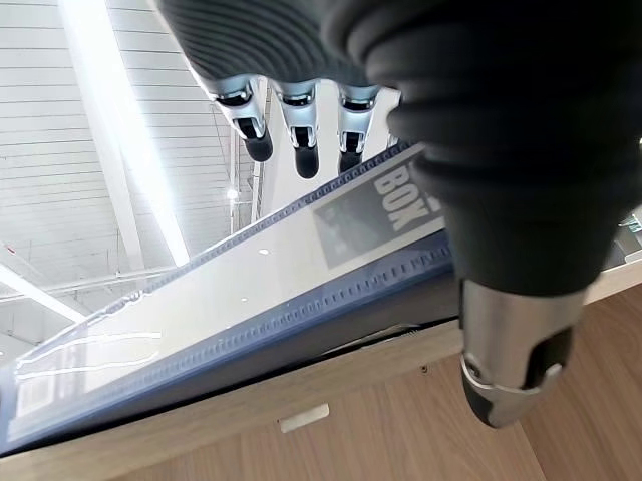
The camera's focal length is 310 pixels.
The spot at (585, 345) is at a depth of 43.4cm.
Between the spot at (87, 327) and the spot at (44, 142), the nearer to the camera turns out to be the spot at (87, 327).
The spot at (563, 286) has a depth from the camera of 5.9cm.
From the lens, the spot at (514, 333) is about 6.8cm away.
